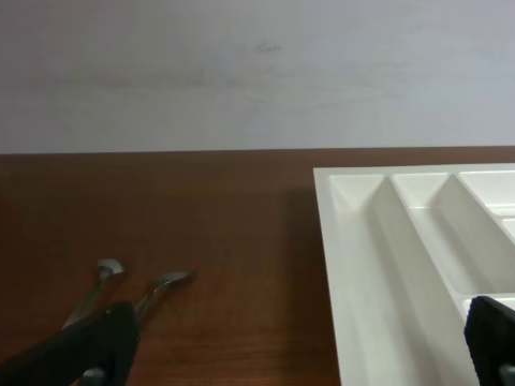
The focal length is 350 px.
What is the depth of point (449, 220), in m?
0.426
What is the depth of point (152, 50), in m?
0.541
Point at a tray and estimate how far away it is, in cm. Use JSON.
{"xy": [430, 221], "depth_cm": 43.1}
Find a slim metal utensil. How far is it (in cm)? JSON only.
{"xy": [112, 267], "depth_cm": 35.4}
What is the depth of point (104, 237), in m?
0.403
